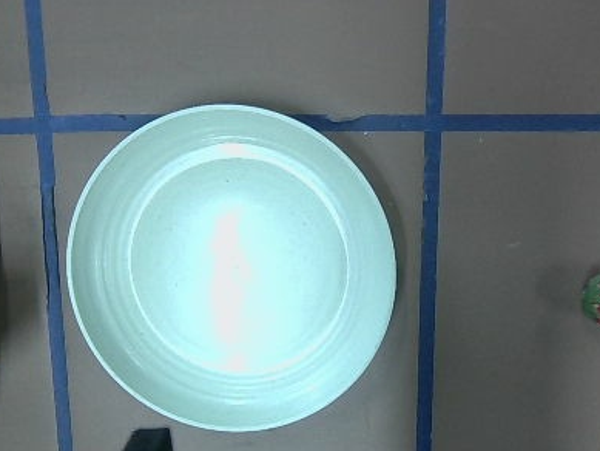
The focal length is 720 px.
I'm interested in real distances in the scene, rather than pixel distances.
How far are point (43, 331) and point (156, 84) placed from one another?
17.4 centimetres

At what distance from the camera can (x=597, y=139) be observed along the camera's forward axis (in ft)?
1.366

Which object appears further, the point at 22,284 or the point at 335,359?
the point at 22,284

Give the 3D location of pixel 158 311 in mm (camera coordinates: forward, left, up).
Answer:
(452, 88, -54)

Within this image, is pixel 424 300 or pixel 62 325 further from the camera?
pixel 62 325

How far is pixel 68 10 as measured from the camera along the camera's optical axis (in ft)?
1.445

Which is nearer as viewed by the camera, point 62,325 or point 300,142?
point 300,142

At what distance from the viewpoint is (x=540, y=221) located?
42.6 cm

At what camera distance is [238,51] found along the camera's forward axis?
43.3 cm

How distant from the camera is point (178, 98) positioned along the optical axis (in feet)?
1.444

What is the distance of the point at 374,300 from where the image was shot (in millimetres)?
430

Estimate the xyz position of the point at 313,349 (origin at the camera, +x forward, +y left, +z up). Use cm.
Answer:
(44.4, -0.9, -7.7)

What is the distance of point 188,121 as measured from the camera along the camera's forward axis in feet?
1.379

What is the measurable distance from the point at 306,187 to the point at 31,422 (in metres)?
0.242

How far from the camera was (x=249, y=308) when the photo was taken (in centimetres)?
44.7

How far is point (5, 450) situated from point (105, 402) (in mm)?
80

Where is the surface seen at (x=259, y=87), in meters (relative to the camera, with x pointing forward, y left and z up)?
(0.434, 0.023, 0.081)

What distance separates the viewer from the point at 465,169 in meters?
0.427

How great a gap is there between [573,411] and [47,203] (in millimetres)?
353

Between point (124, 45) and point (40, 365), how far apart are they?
210 mm

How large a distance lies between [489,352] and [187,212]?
0.205m
